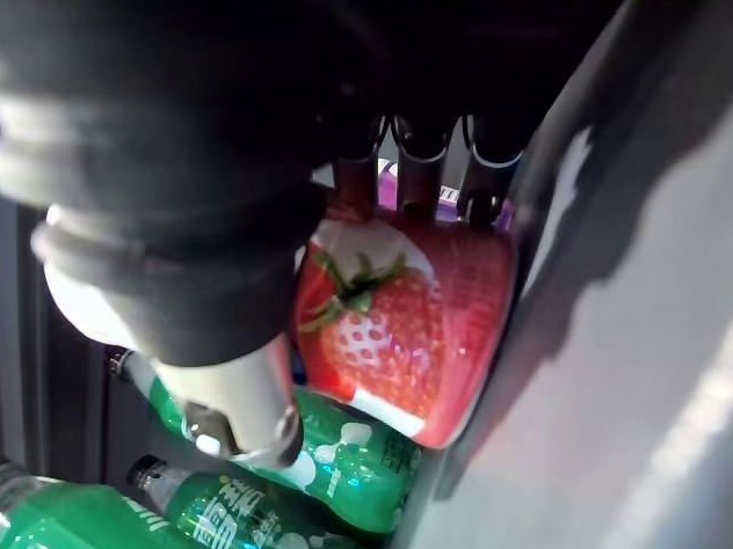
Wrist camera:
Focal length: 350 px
Q1. Tell me the distance from the viewpoint to the point at column 507, row 247. Use inches.
A1. 4.1

Q2. closer to camera: the point at column 409, row 258 or the point at column 654, row 434?
A2. point at column 654, row 434

Q3. I'd like the distance from the camera to the point at column 252, row 400. Use inches.
A3. 3.2

Q4. How far back from the lens is the point at column 415, row 166? Use inches.
A4. 4.5

Q5. Quick one: depth of the point at column 261, row 207? Use inches.
A5. 2.2

Q6. From where this photo was taken, how far away is the point at column 356, row 264? Use inches.
A6. 3.9

Q7. Kindly provide the distance between the point at column 252, row 400 and the point at column 356, row 264. Use inches.
A7. 1.7

